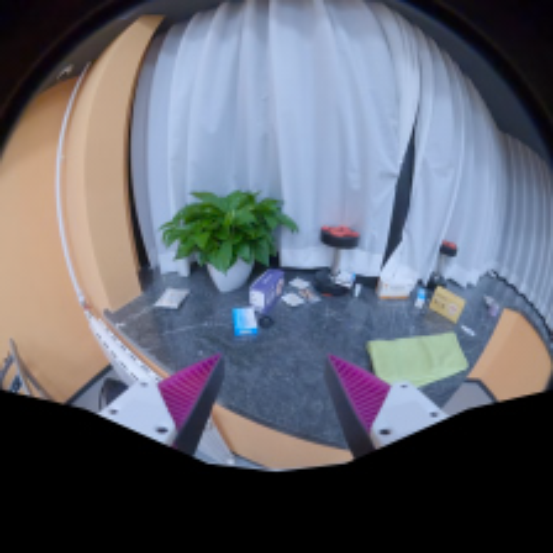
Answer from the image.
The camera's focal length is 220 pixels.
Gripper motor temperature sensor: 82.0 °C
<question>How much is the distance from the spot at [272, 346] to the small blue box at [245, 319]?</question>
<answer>The real-world distance between the spot at [272, 346] and the small blue box at [245, 319] is approximately 13.3 cm.</answer>
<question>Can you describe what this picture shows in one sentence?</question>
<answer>An open gripper with purple ridged pads faces a dark surface holding a leafy plant in a white pot, several small boxes, a green cloth and other small items, with pale curtains behind.</answer>
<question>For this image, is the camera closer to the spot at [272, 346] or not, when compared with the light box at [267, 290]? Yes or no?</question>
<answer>yes</answer>
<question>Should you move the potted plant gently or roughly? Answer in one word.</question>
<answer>Gently</answer>
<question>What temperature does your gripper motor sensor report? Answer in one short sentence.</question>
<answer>My gripper motor sensor reports 82.0 °C.</answer>
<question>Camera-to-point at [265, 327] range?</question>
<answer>The point at [265, 327] sits 70.8 cm from the camera.</answer>
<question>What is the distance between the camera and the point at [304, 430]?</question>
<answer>The distance between the camera and the point at [304, 430] comes out to 38.7 cm.</answer>
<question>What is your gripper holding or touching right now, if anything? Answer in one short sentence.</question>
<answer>My gripper is open and isn't holding anything.</answer>
